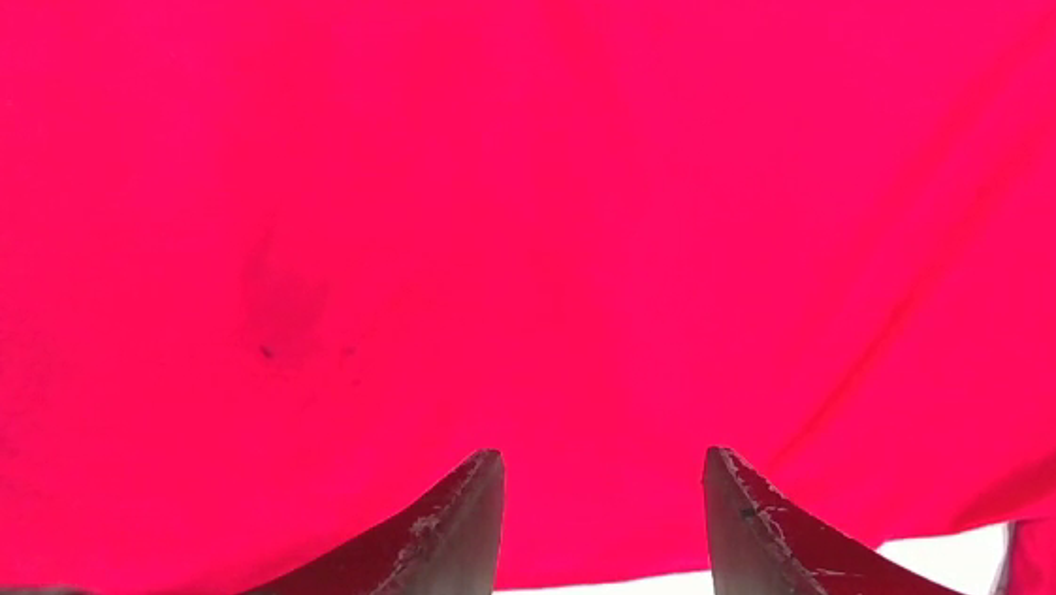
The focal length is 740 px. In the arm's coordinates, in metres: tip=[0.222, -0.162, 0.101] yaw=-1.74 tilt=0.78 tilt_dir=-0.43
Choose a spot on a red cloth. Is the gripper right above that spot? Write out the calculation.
Red cloth: at (373, 202)
Going straight down, the gripper lands at: (533, 398)
Offset right in the image: about -0.047 m
Offset up in the image: about 0.061 m
Image right, in the arm's axes = (cos(yaw), sin(yaw)) = (cos(-1.74), sin(-1.74)) = (-0.168, -0.986)
Image up, in the arm's axes = (-sin(yaw), cos(yaw)) = (0.986, -0.168)
Move = offset right * image right + offset up * image up = -0.047 * (-0.168, -0.986) + 0.061 * (0.986, -0.168) = (0.068, 0.036) m
Goal = tip + move = (0.222, -0.162) + (0.068, 0.036) = (0.290, -0.126) m
Length of the move = sqrt(0.068^2 + 0.036^2) = 0.077 m
Lined up (within 0.02 m)? 0.077 >= 0.02, so no
